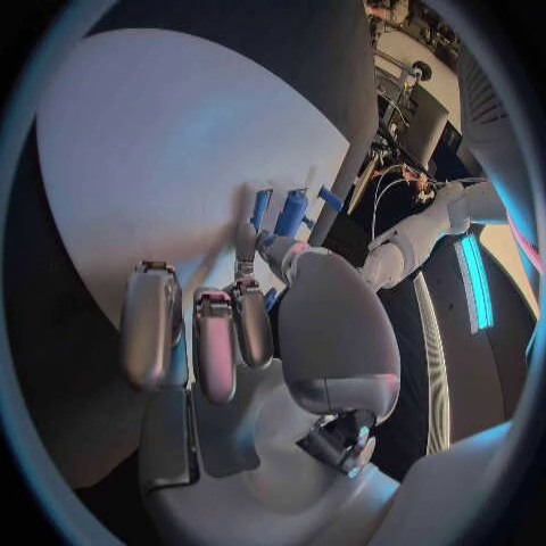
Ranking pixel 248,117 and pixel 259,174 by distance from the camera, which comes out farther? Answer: Pixel 259,174 is further.
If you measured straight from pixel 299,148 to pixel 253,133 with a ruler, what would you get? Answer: Estimated: 6.6 centimetres.
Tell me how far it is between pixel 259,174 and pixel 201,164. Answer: They're about 5.2 centimetres apart.
